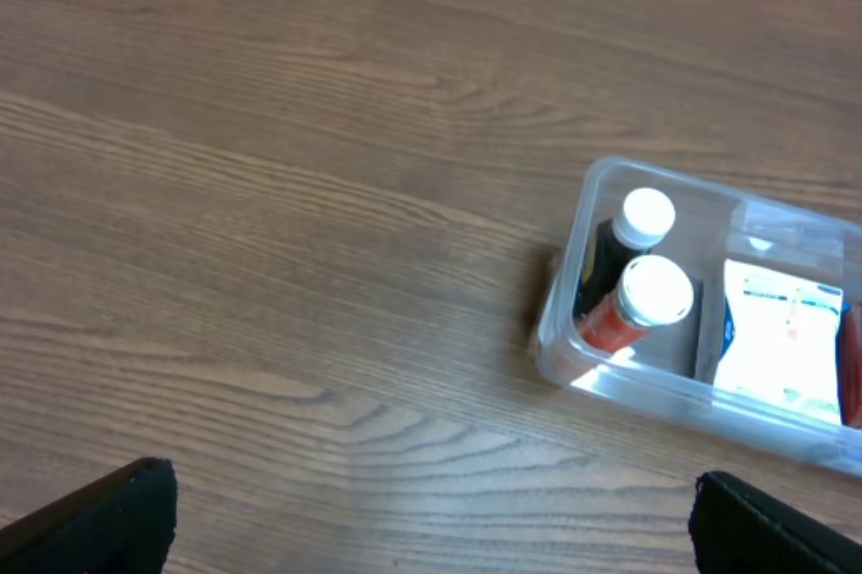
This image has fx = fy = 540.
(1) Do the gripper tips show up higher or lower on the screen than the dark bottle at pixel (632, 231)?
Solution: Lower
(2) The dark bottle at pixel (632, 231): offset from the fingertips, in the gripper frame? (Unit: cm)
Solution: 11.0 right, 2.5 down, 21.3 forward
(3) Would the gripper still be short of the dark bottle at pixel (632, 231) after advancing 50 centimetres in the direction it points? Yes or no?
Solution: No
